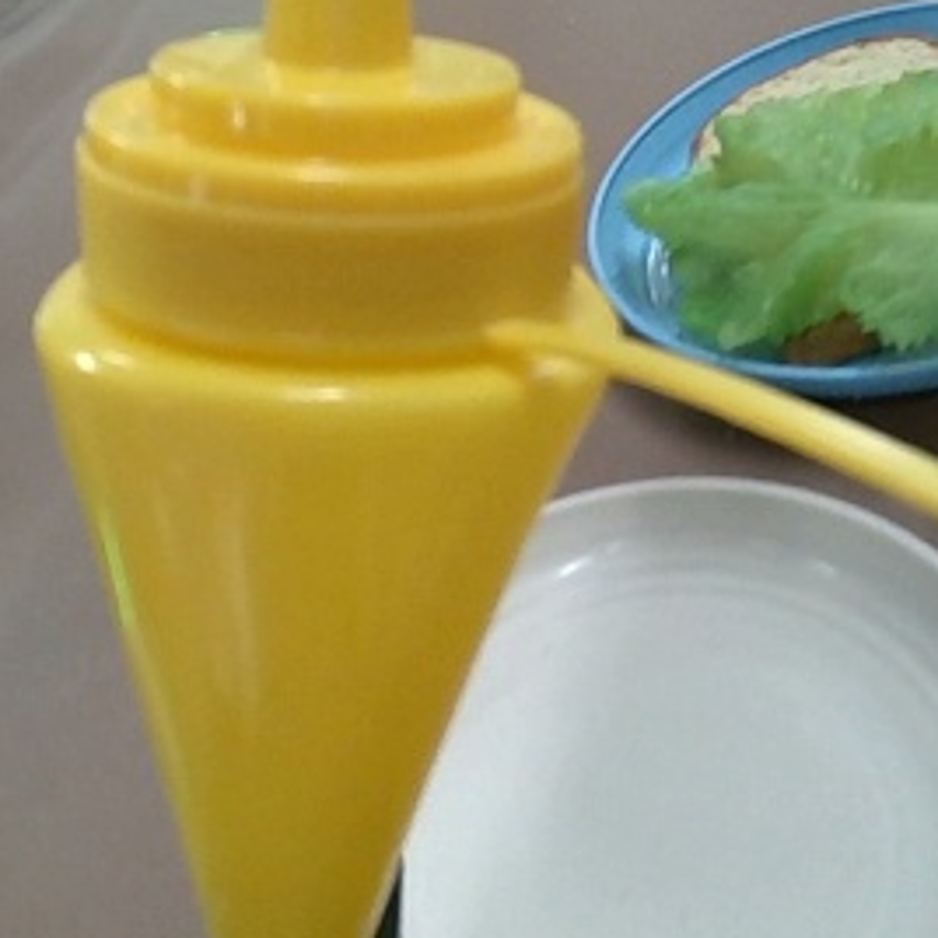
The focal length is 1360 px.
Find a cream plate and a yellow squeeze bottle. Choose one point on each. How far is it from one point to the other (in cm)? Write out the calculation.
Cream plate: pixel (750, 813), depth ≈ 32.2 cm
Yellow squeeze bottle: pixel (316, 467), depth ≈ 9.6 cm
Offset in the image plane ≈ 12.3 cm
Depth offset = 32.2 - 9.6 = 22.6 cm
Distance = √(offset in the image plane² + depth offset²) = √(12.3² + 22.6²) = 25.7 cm
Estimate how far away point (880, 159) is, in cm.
41.8
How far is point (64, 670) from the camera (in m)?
0.456
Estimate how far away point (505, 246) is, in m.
0.099
